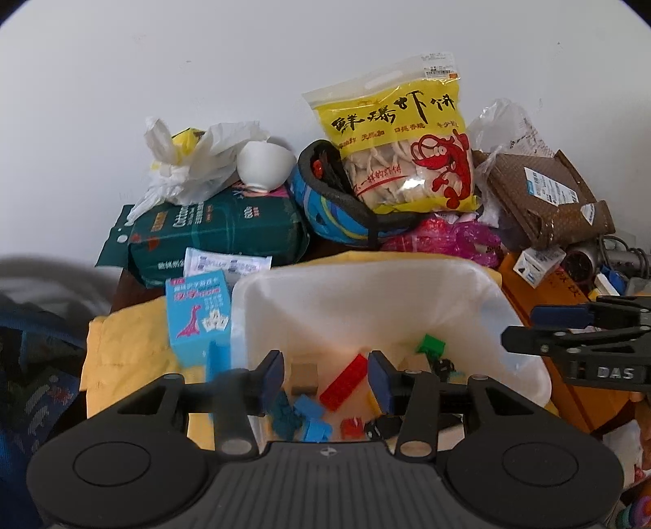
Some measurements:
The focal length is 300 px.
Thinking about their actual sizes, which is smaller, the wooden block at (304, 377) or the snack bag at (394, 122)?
wooden block

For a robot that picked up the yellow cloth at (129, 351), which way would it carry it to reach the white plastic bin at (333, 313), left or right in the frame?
right

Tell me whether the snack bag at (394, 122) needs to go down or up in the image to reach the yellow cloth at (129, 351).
down

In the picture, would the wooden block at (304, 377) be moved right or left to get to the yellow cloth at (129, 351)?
left

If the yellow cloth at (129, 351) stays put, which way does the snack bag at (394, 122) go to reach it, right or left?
left

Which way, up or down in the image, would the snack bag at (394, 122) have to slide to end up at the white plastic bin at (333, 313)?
down

